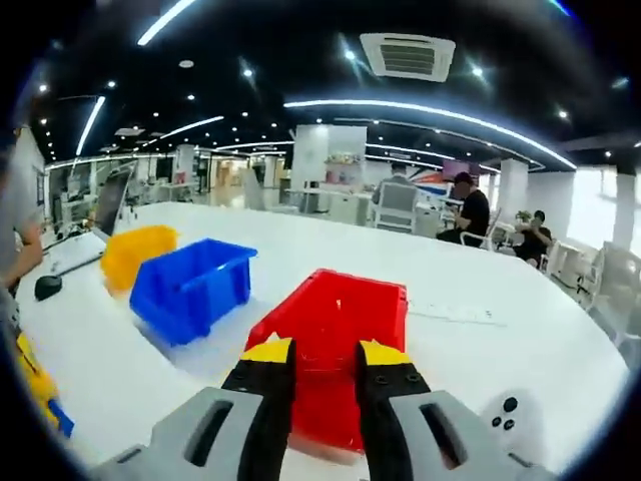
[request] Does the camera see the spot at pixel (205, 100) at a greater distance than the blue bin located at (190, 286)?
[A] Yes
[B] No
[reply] A
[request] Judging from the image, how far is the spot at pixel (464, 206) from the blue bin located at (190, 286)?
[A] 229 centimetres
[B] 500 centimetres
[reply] A
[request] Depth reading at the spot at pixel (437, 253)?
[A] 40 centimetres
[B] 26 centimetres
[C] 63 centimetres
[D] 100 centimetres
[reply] C
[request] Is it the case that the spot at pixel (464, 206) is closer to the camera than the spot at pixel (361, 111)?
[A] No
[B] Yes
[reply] B
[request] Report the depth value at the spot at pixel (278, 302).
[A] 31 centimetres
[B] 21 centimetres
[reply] A
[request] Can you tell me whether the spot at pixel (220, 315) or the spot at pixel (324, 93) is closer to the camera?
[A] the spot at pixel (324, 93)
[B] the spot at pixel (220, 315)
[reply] B
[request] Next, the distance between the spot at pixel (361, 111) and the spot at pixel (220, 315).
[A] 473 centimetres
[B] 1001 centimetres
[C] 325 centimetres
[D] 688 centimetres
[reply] A
